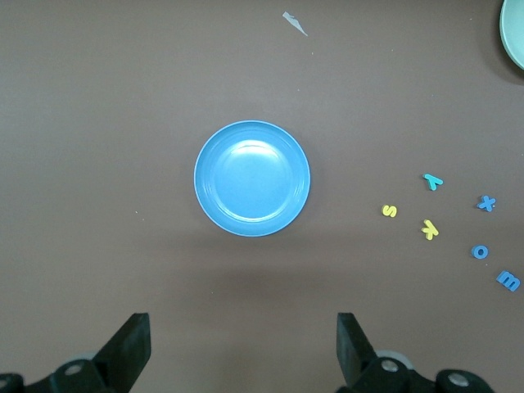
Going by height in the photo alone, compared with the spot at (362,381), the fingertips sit higher.
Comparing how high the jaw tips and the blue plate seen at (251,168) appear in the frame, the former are lower.
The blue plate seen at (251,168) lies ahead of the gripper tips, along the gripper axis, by 398 mm.
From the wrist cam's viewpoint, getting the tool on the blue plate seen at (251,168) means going up.
